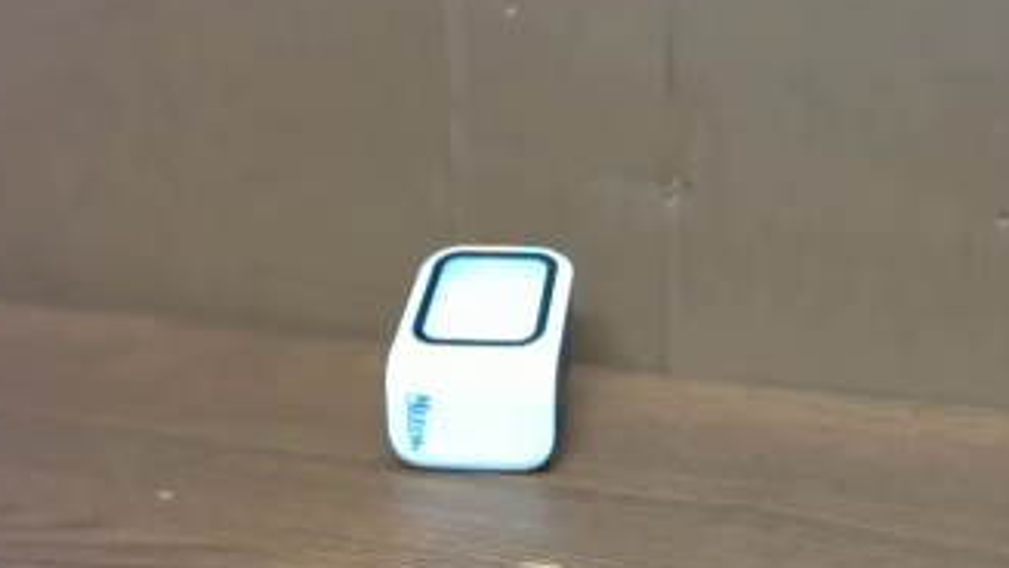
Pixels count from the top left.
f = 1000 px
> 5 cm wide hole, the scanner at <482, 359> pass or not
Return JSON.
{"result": false}
